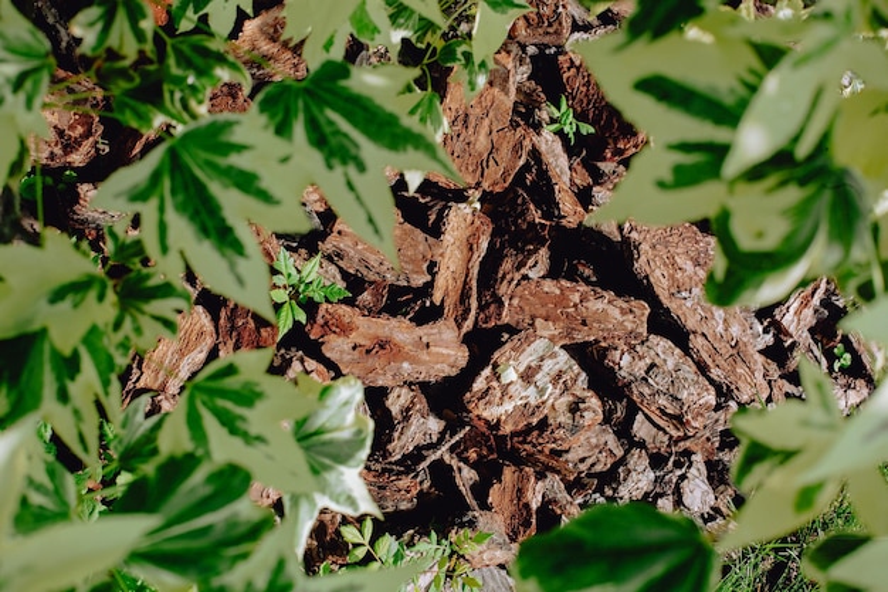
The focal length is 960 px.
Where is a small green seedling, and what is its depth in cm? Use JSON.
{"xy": [300, 290], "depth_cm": 34.1}
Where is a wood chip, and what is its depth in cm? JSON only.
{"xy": [387, 347], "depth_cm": 34.6}
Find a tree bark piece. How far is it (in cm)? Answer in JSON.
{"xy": [692, 311], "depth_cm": 39.0}
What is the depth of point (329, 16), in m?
0.189
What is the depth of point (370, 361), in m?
0.343
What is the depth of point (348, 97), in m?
0.176
